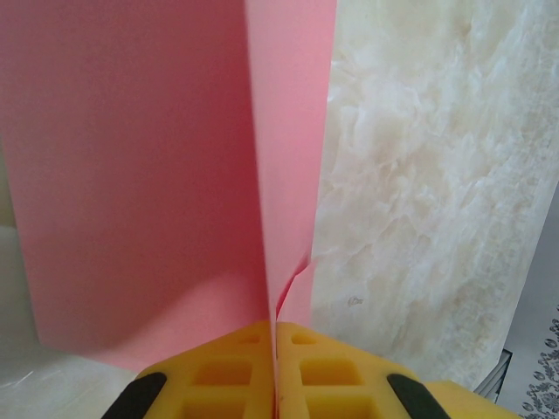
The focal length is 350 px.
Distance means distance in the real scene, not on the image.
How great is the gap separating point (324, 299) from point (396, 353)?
0.113m

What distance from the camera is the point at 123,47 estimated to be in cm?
7.5

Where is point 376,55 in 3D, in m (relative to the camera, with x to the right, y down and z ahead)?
(0.041, -0.063, 0.136)

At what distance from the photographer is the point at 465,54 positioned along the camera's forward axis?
185 mm

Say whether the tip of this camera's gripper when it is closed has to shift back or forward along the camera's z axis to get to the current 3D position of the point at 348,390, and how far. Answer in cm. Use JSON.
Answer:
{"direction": "back", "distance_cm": 3.6}

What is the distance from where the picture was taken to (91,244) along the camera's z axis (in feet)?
0.268

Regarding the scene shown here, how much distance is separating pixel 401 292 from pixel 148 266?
0.168 m

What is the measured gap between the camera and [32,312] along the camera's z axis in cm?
8.0

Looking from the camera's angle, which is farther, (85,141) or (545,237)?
(545,237)

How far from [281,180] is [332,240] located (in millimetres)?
46

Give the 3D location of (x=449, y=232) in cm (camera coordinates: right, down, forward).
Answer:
(12.3, 1.4, 23.9)

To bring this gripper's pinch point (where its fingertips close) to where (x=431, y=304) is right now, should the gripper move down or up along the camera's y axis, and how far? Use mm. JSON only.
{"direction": "down", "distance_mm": 34}

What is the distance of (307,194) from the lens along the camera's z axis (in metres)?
0.131

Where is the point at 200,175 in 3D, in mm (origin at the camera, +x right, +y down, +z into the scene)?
(-20, -10, 96)

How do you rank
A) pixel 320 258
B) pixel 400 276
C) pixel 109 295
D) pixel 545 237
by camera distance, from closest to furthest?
1. pixel 109 295
2. pixel 320 258
3. pixel 400 276
4. pixel 545 237

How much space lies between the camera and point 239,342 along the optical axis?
77 millimetres

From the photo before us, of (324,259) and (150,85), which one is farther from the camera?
(324,259)

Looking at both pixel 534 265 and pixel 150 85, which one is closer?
pixel 150 85

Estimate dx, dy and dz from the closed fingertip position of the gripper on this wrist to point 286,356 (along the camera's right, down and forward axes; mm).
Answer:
(2, -5, -24)

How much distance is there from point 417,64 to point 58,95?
14.7 cm

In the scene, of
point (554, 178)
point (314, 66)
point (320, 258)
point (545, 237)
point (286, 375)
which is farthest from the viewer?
point (545, 237)

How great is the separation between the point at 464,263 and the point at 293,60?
0.244 metres

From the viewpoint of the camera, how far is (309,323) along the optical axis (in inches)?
6.15

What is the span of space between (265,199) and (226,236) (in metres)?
0.018

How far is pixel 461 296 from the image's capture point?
0.298 metres

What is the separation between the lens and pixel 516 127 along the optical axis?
0.904 feet

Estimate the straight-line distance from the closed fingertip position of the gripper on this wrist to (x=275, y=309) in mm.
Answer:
41
